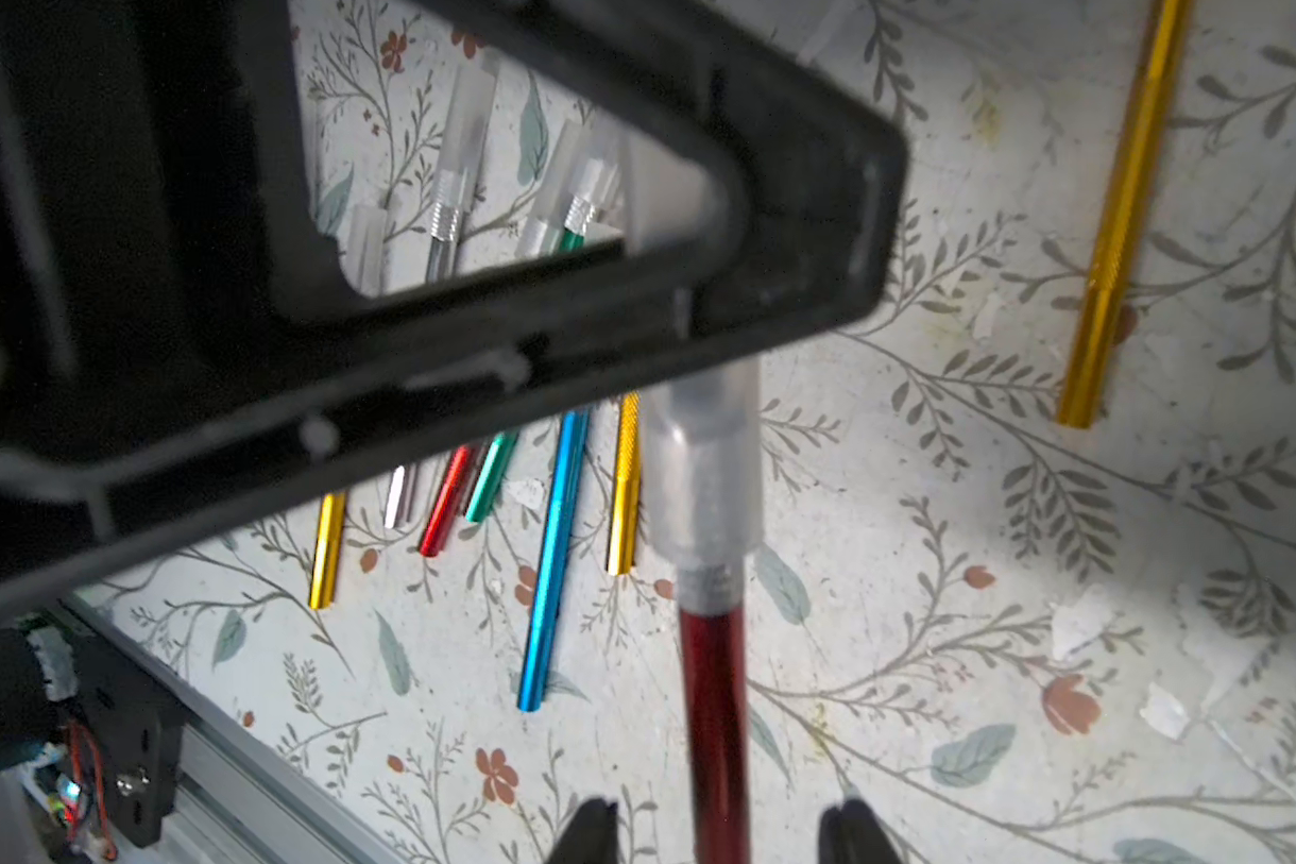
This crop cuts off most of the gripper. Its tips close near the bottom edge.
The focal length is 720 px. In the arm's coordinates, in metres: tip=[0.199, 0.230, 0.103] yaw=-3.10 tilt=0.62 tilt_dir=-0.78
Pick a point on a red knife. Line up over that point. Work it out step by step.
Red knife: pixel (720, 746)
Going straight down, the gripper lands at: (735, 841)
Gap right in the image ≈ 0.004 m
Gap up in the image ≈ 0.017 m
Image right, in the arm's axes = (cos(yaw), sin(yaw)) = (cos(-3.10), sin(-3.10)) = (-0.999, -0.042)
Image up, in the arm's axes = (-sin(yaw), cos(yaw)) = (0.042, -0.999)
Move = gap right × image right + gap up × image up = 0.004 × (-0.999, -0.042) + 0.017 × (0.042, -0.999) = (-0.003, -0.017) m
Target = tip + move = (0.199, 0.230) + (-0.003, -0.017) = (0.196, 0.213) m
Length of the move = √((-0.003)² + (-0.017)²) = 0.017 m
Lined up before moving (within 0.02 m)? 0.017 < 0.02, so yes
